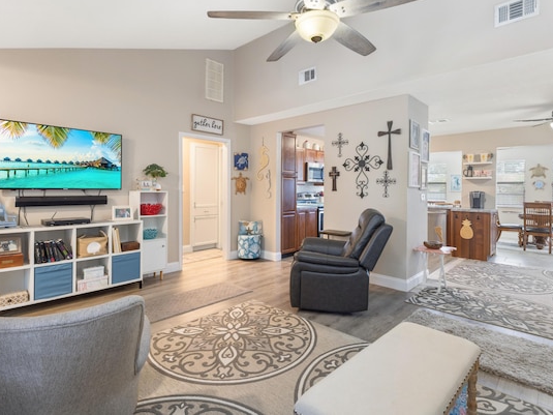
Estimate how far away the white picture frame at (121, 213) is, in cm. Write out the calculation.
Opposite edges: (111, 212), (132, 212)
Physical size ≈ 26.9 cm
Size in the image = 132 - 111 = 21 px
Focal length ≈ 310 px
Distance from the camera = focal length * physical size / size in the image = 310 * 26.9 / 21 = 397.1 cm
